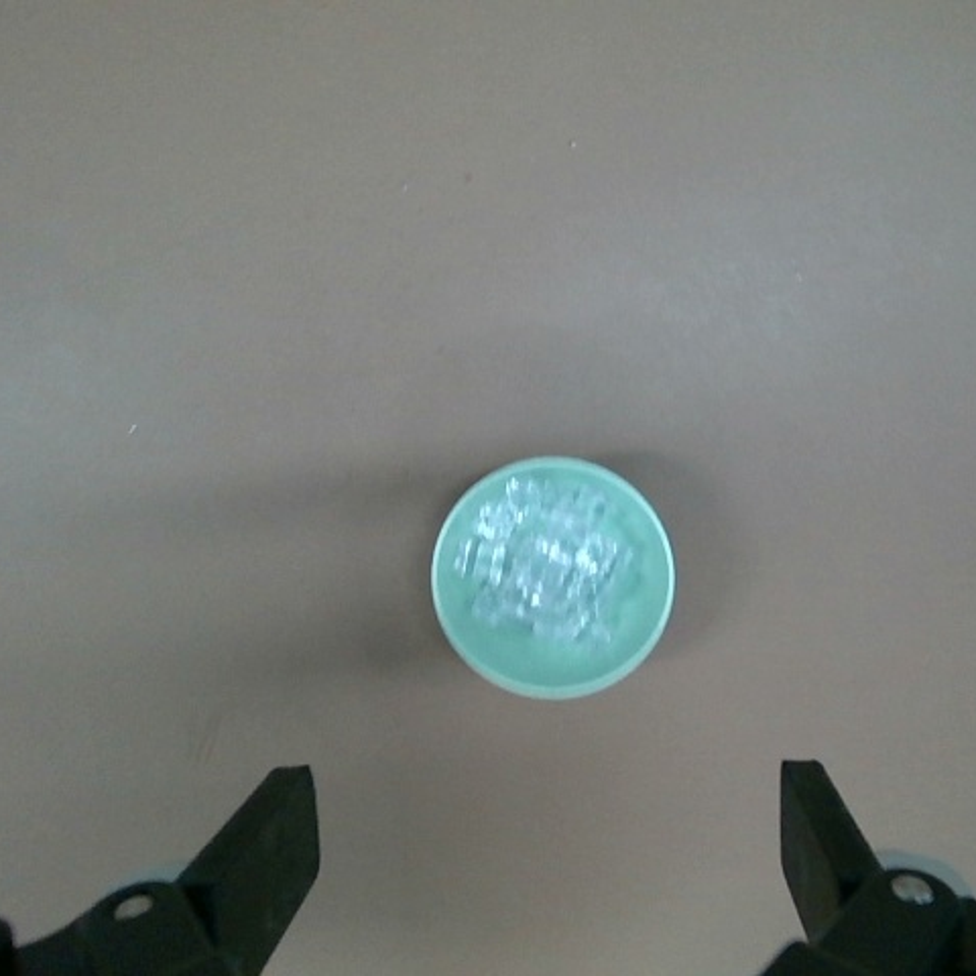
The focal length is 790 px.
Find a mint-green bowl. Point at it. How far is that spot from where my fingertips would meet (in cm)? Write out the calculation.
Where the fingertips would meet: pixel (548, 777), depth ≈ 16.4 cm
Mint-green bowl: pixel (521, 661), depth ≈ 46.1 cm
Ahead = object depth - fingertip depth = 46.1 - 16.4 = 29.7 cm
Right of the fingertips ≈ -3.6 cm
Down from the fingertips ≈ 4.0 cm
Total distance = √(ahead² + right² + down²) = √(29.7² + (-3.6)² + 4.0²) = 30.2 cm
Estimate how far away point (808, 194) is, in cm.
45.6
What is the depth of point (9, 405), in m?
0.472
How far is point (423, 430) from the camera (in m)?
0.476
